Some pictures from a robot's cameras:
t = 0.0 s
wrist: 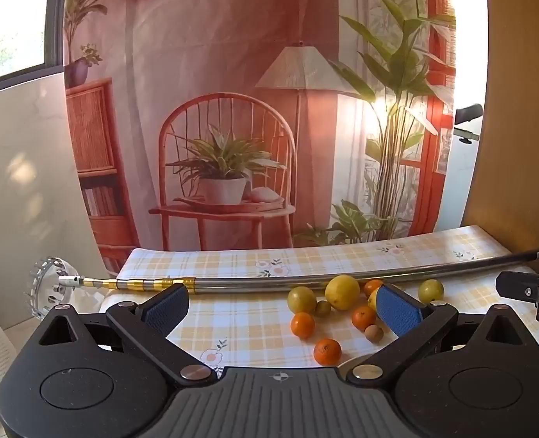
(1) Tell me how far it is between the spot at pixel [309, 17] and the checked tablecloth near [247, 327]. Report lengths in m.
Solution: 0.742
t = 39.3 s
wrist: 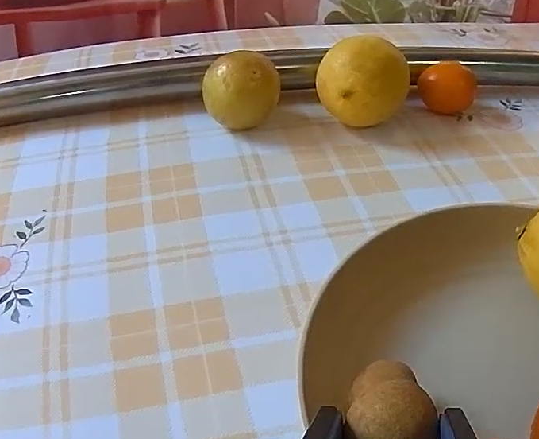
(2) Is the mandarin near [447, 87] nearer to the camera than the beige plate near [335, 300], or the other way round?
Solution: beige plate
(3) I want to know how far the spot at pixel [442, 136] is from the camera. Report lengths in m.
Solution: 0.358
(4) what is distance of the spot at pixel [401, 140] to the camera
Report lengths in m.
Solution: 0.352
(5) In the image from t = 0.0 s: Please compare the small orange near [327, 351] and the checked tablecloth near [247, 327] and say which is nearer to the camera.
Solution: small orange
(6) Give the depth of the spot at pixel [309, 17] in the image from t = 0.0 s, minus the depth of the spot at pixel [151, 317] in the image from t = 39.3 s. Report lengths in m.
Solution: 0.389
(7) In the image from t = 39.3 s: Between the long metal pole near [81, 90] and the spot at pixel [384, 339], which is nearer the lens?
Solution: spot at pixel [384, 339]
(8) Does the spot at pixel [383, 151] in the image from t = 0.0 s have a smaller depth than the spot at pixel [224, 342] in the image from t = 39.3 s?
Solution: No
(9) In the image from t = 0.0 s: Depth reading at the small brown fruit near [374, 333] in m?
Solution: 0.384
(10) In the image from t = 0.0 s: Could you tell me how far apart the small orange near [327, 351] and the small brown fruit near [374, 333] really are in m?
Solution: 0.082
